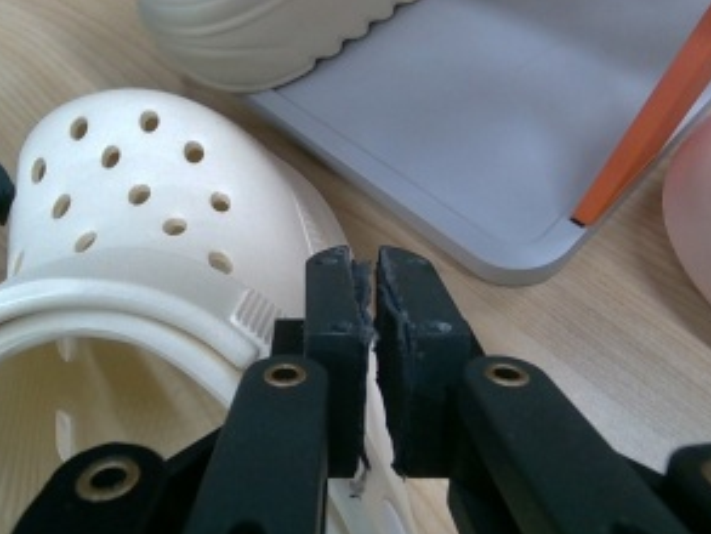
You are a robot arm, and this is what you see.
**Question:** depth of pixel (505,282)
**Answer:** 18.6 cm

**Question:** What distance is there between pixel (83,408) and pixel (605,399)?
**Answer:** 17.0 cm

**Question:** What's the distance from my viewpoint to pixel (605,399)?
**Answer:** 16.6 cm

**Question:** Compare the depth of pixel (438,76) and pixel (239,224); which is closer to the camera?
**Answer:** pixel (239,224)

**Question:** What is the distance between pixel (438,76) and pixel (505,282), measured point to point?
**Answer:** 9.6 cm

**Question:** Does the camera see pixel (27,302) from a shorter distance than pixel (404,137)?
**Answer:** yep

**Question:** is the camera less than 7.9 cm away from pixel (83,408)
**Answer:** nope

